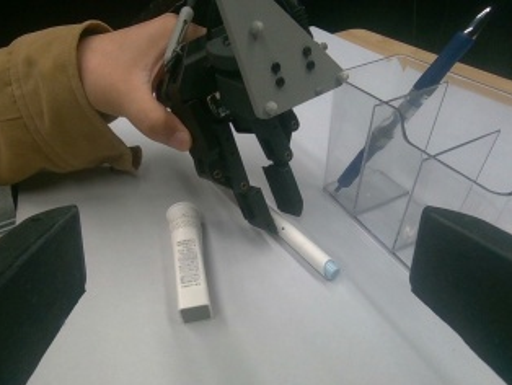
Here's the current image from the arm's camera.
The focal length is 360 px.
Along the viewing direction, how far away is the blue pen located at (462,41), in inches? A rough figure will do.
roughly 8 inches

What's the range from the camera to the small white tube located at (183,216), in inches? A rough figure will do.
roughly 10 inches

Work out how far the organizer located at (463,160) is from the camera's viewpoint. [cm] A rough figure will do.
roughly 21 centimetres

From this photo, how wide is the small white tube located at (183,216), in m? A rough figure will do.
roughly 0.02 metres

